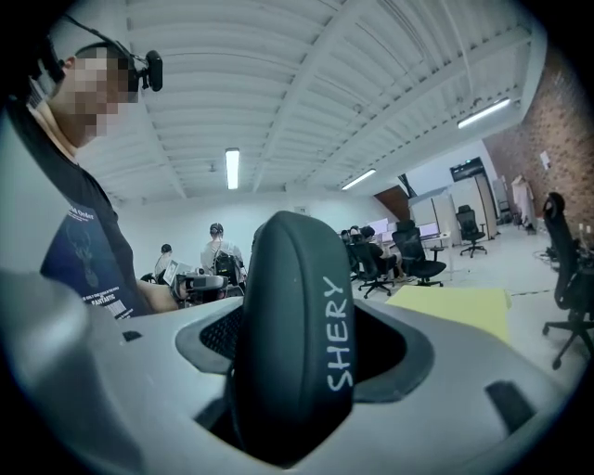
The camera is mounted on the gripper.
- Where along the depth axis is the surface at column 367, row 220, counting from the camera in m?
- The range from the camera to the surface at column 367, row 220 is 5.15 m.
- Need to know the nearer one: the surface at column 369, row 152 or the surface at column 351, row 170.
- In this photo, of the surface at column 369, row 152 and the surface at column 351, row 170, the one closer to the camera is the surface at column 369, row 152.
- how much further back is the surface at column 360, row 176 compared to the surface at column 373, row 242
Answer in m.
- The depth of the surface at column 360, row 176 exceeds that of the surface at column 373, row 242 by 1.29 m.
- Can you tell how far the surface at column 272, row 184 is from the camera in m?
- Measured from the camera, the surface at column 272, row 184 is 3.86 m away.
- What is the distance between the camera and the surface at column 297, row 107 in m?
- Along the camera's viewing axis, the surface at column 297, row 107 is 1.52 m out.
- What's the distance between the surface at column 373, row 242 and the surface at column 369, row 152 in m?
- The surface at column 373, row 242 and the surface at column 369, row 152 sit about 2.35 m from each other.
